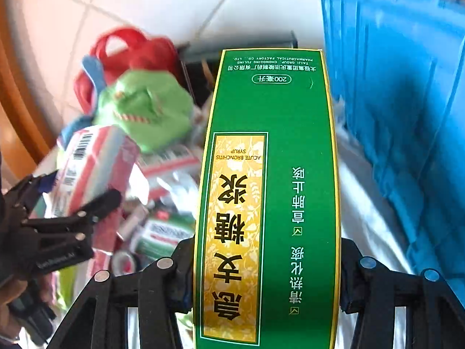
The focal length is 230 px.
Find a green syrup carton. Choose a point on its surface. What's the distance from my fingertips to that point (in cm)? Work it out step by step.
Where the fingertips would meet: pixel (268, 222), depth ≈ 12.9 cm
Green syrup carton: pixel (271, 203), depth ≈ 8.1 cm
Ahead = object depth - fingertip depth = 8.1 - 12.9 = -4.8 cm
Right of the fingertips ≈ 0.1 cm
Down from the fingertips ≈ -2.1 cm
Distance = sqrt(ahead^2 + right^2 + down^2) = sqrt((-4.8)^2 + 0.1^2 + (-2.1)^2) = 5.2 cm
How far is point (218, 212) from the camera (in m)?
0.081
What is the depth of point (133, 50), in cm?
39.8
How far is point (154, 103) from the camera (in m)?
0.361
